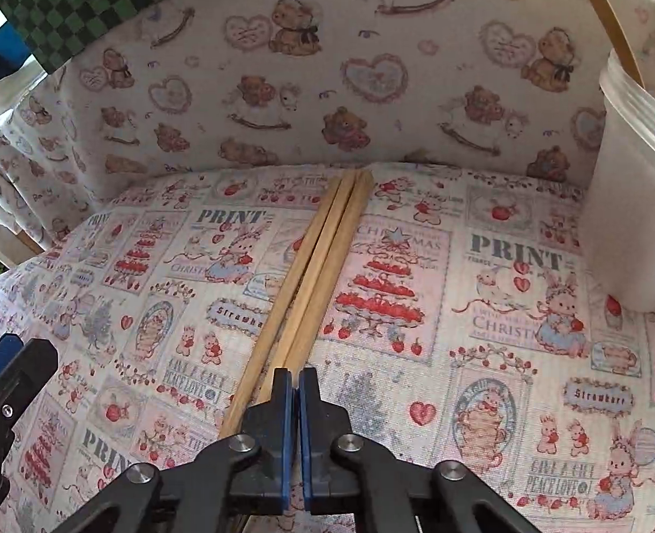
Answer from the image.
Input: How much farther from the viewer is pixel (362, 66) than pixel (464, 435), in metres?
Output: 0.043
Input: How much farther from the viewer is pixel (475, 195) than pixel (526, 443), in metres?
Output: 0.073
Input: How much farther from the viewer is pixel (40, 278) than pixel (81, 463), in metres?
Output: 0.124
Input: quick q: pixel (130, 437) under 0.088 metres from the cam? Reply YES or NO.
Output: NO.
Input: How far are pixel (475, 195) and pixel (362, 66) from each other, in metres?
Output: 0.094
